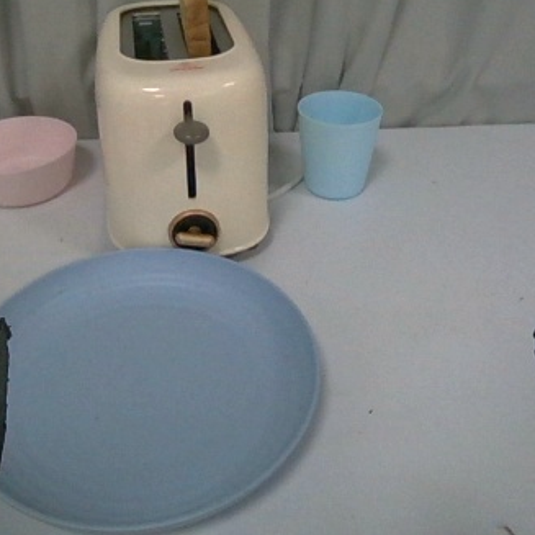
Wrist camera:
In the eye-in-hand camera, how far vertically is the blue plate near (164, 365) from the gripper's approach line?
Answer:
In the tool frame, the up-or-down offset from the tool line to the blue plate is 0.261 m down.
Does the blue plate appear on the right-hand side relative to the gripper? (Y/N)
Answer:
N
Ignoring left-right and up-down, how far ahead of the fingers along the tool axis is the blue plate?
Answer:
Projected onto the approach axis, the distance from the fingertips to the blue plate comes to 0.240 m.
